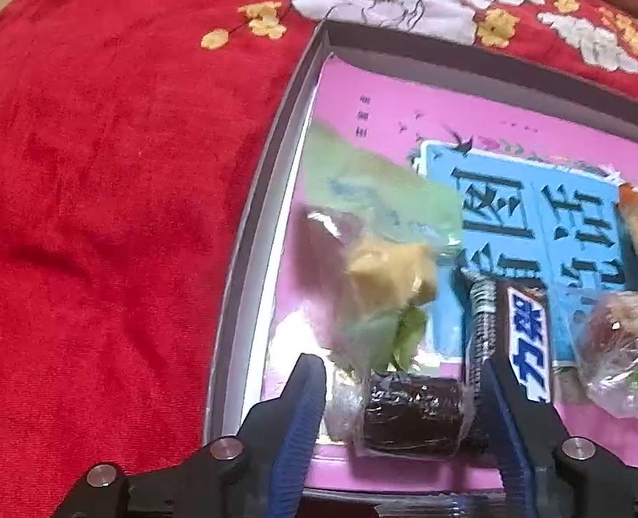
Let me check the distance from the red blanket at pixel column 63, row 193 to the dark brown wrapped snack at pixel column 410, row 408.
~16.8 cm
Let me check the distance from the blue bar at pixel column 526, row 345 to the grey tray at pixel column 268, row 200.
~10.6 cm
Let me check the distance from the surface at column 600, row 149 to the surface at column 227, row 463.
~26.5 cm
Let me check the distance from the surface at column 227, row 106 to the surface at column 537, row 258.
~16.7 cm
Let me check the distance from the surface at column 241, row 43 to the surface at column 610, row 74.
~27.2 cm
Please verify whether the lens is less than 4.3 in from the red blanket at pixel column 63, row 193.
no
